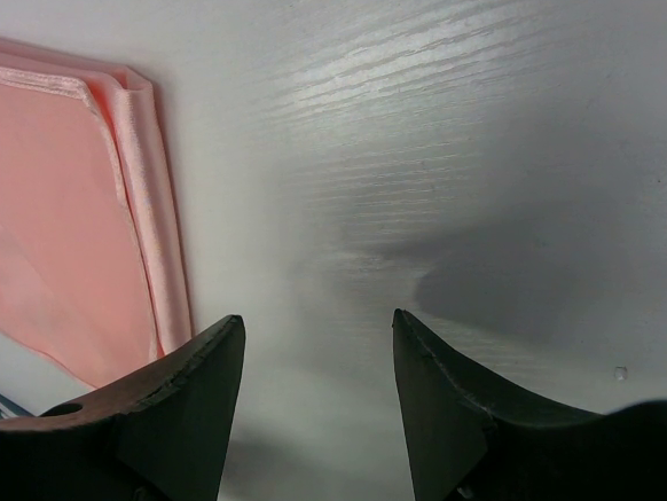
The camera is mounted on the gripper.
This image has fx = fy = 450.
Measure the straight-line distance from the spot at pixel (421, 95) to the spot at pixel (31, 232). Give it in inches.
10.1in
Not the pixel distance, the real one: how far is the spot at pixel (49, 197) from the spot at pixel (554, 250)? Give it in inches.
9.8in
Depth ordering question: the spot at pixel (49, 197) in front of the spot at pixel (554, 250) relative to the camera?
nope
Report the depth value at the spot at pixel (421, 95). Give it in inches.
4.9in
